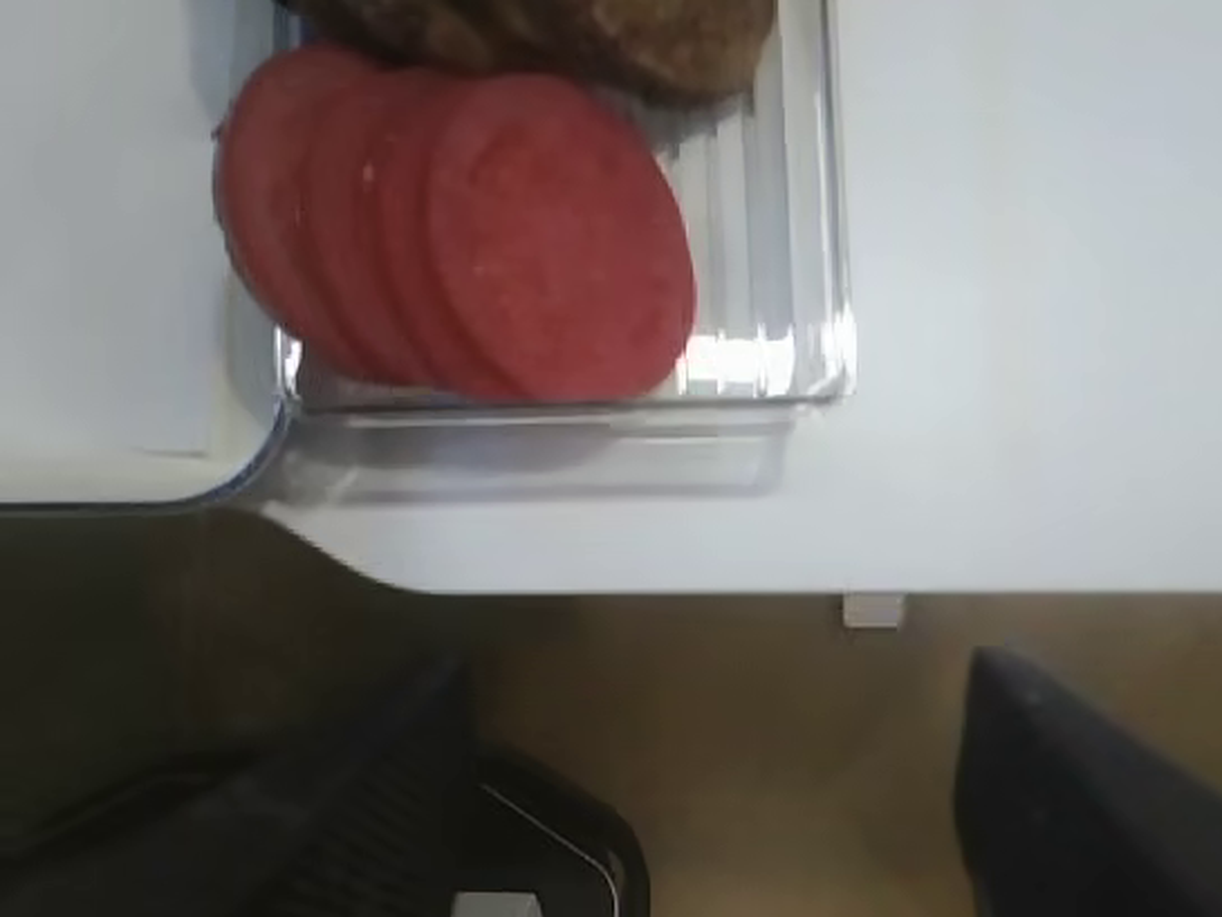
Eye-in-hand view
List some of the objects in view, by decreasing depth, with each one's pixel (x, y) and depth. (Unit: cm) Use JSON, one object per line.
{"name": "clear plastic tray", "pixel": [756, 180], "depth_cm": 31.4}
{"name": "white tray", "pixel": [135, 373], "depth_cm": 29.3}
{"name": "red round slice", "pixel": [557, 236], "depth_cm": 27.0}
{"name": "red round slice", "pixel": [449, 359], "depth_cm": 25.2}
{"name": "red round slice", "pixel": [339, 191], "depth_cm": 24.5}
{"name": "red round slice", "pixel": [267, 133], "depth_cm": 23.9}

